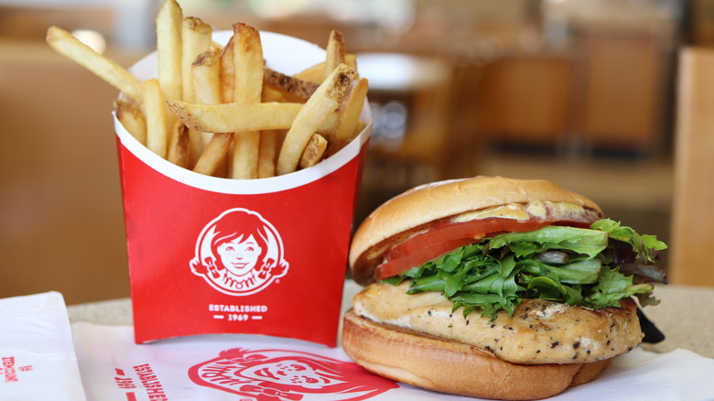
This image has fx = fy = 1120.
The straight-line distance between the golden brown fry seen at (247,96) and the tomato slice seen at (452,241) is 0.102 meters.
The straight-line distance between the sesame-free bun seen at (446,207) and the red fry carton seen at (238,235) is 0.089 meters.
The straight-line distance between pixel (336,138) and pixel (584,334) is 0.132 meters.
The straight-line distance between pixel (425,265) and pixel (293,189) is 0.063 meters.
